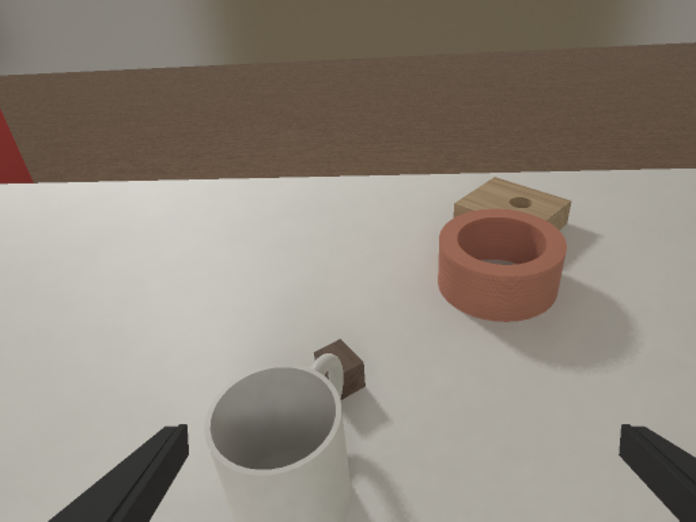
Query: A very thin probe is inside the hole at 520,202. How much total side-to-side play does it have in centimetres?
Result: roughly 2.3 centimetres
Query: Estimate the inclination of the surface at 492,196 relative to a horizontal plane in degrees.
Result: roughly 0 degrees
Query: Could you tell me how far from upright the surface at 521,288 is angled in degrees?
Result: roughly 0 degrees
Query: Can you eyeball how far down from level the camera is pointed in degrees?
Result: roughly 35 degrees
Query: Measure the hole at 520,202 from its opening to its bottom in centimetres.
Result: roughly 1.0 centimetres
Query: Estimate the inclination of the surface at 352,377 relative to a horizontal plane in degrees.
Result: roughly 89 degrees
